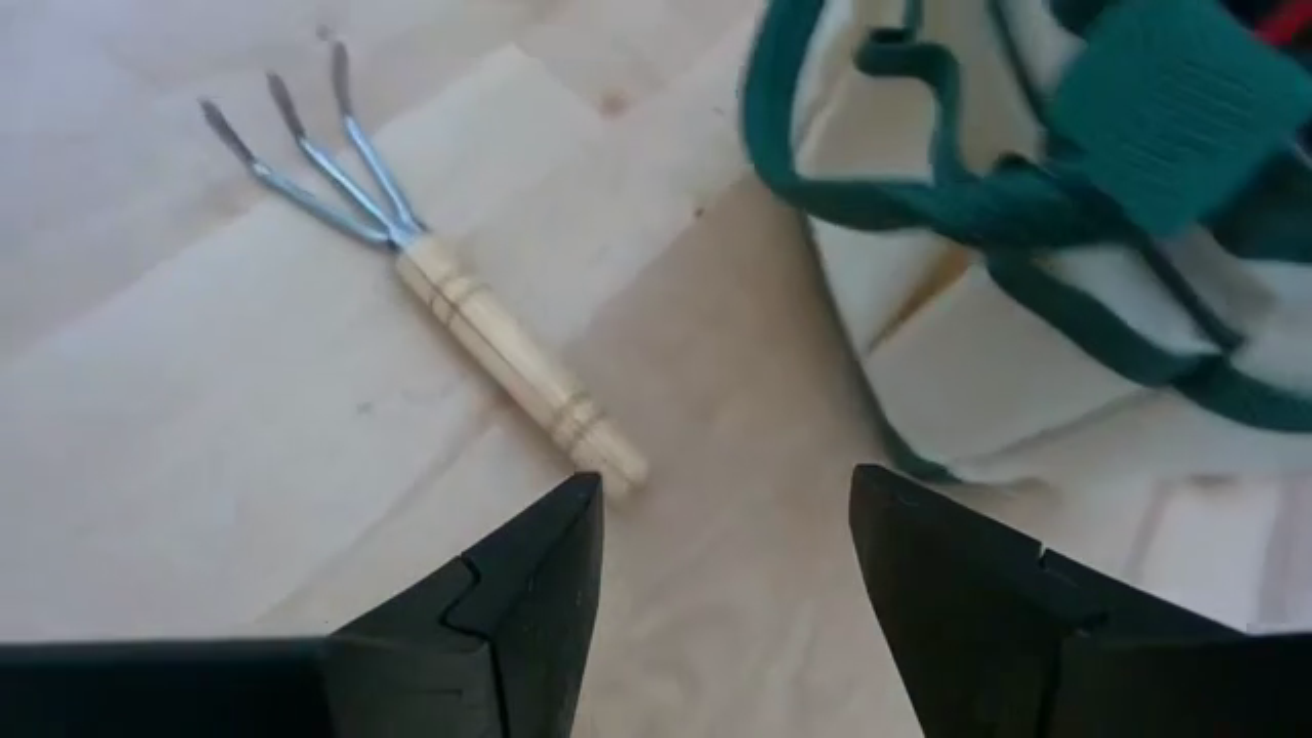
<question>To pick up the wooden handle, how wide is it across?</question>
<answer>14 millimetres</answer>
<question>In the real world, how long is the wooden handle?</question>
<answer>89 millimetres</answer>
<question>Estimate depth: the wooden handle.</question>
<answer>171 millimetres</answer>
